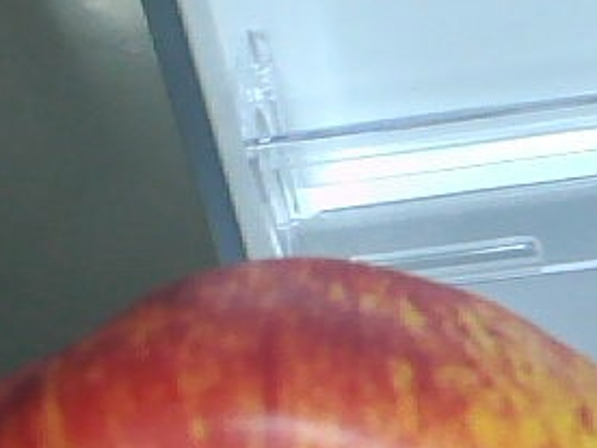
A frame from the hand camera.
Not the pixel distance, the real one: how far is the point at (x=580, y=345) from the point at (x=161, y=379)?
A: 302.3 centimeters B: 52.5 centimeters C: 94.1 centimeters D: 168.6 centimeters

B

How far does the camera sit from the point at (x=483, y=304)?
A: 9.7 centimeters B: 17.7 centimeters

A

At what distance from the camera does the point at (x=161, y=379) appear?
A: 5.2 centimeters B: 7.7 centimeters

B

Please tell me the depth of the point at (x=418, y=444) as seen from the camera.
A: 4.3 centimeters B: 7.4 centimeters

B

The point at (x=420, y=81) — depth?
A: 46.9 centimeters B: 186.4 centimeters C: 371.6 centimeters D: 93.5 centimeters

A

